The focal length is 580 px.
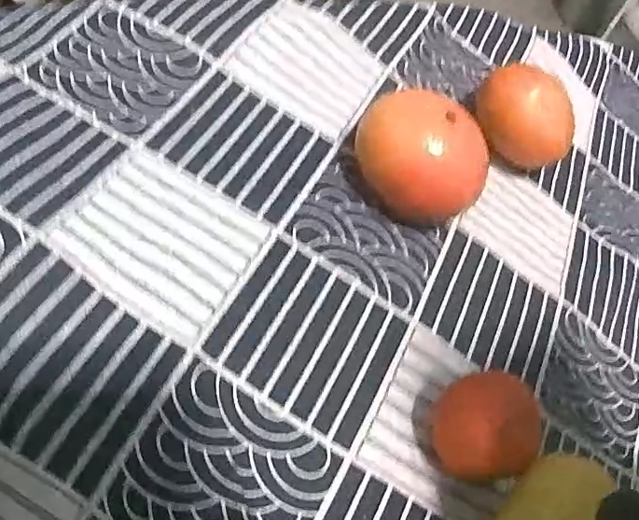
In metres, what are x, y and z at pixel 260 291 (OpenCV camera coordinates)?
(-0.024, 0.013, 0.235)

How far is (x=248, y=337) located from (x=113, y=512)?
8.7cm

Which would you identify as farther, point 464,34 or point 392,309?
point 464,34

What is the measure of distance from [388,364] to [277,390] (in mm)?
54

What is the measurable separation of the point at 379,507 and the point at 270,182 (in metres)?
0.15

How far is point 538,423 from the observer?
0.21 m

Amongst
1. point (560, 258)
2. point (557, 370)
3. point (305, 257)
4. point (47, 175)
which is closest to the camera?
point (47, 175)

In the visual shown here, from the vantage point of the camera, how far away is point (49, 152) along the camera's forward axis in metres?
0.22

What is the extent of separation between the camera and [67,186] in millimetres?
218

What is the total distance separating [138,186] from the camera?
0.24m

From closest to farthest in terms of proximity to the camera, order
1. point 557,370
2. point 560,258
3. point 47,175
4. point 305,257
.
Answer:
point 47,175
point 305,257
point 557,370
point 560,258

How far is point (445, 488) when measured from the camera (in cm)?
21.9

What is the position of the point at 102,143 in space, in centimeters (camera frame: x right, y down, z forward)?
(-9.3, -5.5, 24.0)

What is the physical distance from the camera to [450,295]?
0.28 meters

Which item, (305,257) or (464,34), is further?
(464,34)

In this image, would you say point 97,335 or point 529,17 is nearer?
point 97,335

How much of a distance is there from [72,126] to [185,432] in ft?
0.48

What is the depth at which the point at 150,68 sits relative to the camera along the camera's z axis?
0.27m

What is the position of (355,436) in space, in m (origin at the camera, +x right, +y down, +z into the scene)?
(0.016, 0.068, 0.218)

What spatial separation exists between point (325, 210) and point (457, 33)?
19.3 cm

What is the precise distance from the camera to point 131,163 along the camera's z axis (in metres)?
0.24

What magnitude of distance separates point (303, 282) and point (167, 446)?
0.313ft

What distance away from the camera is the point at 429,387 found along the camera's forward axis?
24.4 centimetres
